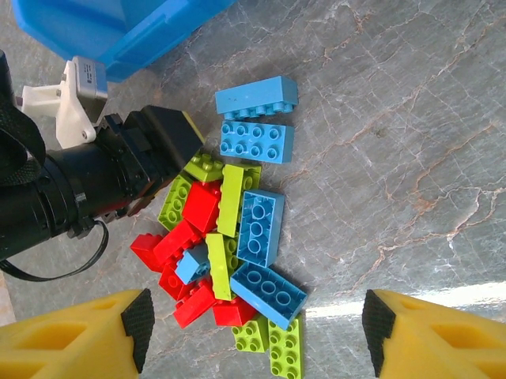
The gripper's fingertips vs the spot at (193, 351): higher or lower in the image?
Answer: higher
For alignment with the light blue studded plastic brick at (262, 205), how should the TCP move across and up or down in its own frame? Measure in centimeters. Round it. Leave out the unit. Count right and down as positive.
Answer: 1, 6
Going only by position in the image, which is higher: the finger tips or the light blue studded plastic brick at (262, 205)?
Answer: the light blue studded plastic brick at (262, 205)
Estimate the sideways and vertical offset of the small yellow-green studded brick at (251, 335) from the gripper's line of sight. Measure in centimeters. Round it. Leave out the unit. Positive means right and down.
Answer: 0, 19
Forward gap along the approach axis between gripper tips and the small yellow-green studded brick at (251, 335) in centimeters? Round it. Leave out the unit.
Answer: 13
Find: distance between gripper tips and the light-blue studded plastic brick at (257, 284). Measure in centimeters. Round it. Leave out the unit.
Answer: 19
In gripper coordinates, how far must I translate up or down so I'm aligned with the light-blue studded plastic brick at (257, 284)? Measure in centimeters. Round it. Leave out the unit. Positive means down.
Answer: 13
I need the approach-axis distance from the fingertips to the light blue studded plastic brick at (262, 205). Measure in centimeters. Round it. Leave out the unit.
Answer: 17
